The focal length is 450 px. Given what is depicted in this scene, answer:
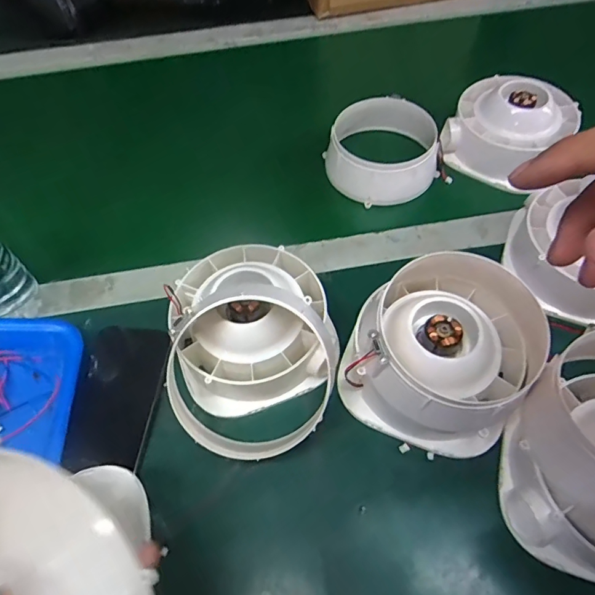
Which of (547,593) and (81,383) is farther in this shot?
(81,383)

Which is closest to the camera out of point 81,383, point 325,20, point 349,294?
point 349,294

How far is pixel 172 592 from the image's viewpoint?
0.32 meters

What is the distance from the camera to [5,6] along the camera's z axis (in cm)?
72.6

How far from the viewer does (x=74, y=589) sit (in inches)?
7.87

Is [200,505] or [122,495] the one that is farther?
[200,505]

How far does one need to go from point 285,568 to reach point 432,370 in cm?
18.1

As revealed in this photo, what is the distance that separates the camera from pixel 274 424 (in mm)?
375

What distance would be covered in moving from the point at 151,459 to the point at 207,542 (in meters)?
0.08

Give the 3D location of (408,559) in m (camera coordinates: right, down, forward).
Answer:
(0.081, 0.190, 0.329)

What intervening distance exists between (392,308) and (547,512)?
172 mm

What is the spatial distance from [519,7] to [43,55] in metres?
0.73

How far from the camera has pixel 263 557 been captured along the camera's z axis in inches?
13.20

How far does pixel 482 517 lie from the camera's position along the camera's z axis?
0.33 m

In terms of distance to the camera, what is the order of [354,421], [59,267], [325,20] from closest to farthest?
[354,421]
[325,20]
[59,267]

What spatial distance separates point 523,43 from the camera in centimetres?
78.2

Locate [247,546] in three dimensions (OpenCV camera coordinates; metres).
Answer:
(-0.038, 0.186, 0.338)

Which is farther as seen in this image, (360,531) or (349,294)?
(349,294)

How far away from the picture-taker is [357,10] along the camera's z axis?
686 mm

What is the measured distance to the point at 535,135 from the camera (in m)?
0.49

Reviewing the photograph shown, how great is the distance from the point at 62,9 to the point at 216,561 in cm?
73.8

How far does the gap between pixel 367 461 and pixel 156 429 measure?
173 millimetres

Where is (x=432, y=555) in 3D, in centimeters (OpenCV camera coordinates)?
(9.8, 18.7, 32.9)
